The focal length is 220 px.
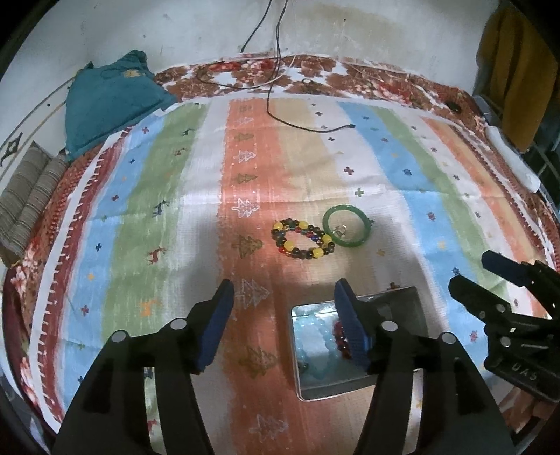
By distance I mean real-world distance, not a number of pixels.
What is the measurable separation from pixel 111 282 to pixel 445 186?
67.7cm

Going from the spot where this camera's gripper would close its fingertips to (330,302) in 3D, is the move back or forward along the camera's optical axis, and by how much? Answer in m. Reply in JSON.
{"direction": "forward", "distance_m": 0.062}

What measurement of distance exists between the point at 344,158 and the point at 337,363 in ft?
1.190

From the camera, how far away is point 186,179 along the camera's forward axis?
0.347 m

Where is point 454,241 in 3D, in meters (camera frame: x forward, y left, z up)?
(0.309, -0.318, -0.019)

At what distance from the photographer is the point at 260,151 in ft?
1.318

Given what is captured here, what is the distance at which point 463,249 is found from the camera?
0.301 meters

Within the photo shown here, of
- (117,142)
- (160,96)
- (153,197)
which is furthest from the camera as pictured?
(160,96)

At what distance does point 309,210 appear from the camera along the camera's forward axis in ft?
1.083

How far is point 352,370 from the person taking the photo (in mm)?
204

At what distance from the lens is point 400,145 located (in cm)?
45.7

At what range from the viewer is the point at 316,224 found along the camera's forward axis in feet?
1.041

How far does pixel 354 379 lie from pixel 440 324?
5.83 inches

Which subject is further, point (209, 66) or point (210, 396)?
point (209, 66)

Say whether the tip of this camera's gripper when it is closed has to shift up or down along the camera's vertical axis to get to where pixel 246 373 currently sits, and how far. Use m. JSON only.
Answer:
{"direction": "down", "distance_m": 0.118}

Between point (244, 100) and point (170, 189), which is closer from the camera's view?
point (170, 189)

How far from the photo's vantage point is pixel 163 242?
11.09 inches

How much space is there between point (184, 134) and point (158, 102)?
0.255 m

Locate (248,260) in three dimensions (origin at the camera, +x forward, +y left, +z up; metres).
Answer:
(0.273, 0.045, -0.039)

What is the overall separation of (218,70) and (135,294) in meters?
0.821

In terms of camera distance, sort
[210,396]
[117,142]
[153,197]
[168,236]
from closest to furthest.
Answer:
1. [210,396]
2. [168,236]
3. [153,197]
4. [117,142]

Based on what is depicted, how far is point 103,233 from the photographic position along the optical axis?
282 mm

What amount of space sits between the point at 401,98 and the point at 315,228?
0.763 metres

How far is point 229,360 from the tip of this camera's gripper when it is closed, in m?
0.139

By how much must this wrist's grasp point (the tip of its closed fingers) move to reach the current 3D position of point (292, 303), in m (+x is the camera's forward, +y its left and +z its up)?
(0.118, -0.011, -0.052)

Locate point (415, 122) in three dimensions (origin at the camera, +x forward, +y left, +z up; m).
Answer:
(0.560, -0.446, 0.366)
